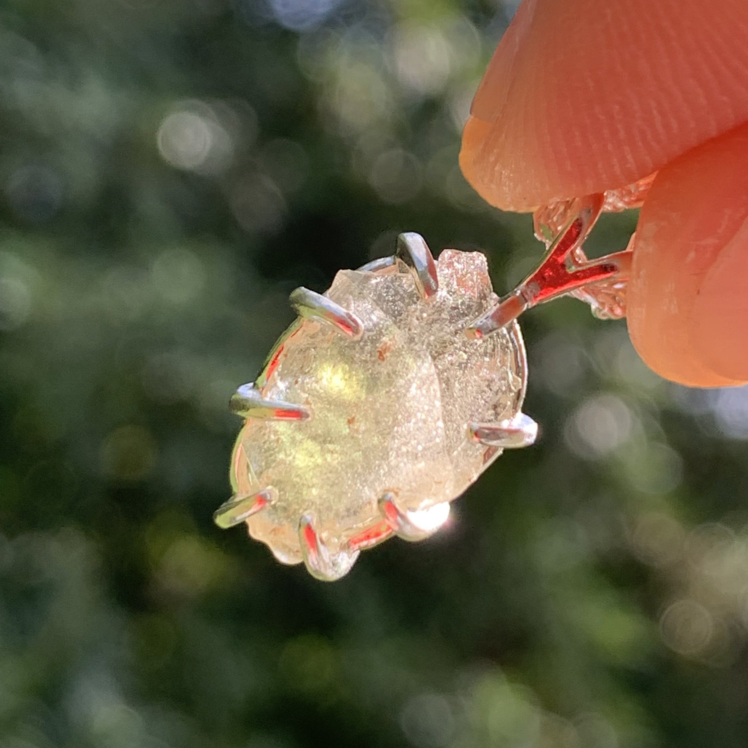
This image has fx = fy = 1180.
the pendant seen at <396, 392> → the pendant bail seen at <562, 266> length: 1 centimetre
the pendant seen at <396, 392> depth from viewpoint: 6 centimetres
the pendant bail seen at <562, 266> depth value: 6 centimetres
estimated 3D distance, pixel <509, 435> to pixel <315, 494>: 1 centimetre
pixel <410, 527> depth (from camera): 6 centimetres
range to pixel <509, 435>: 6 centimetres
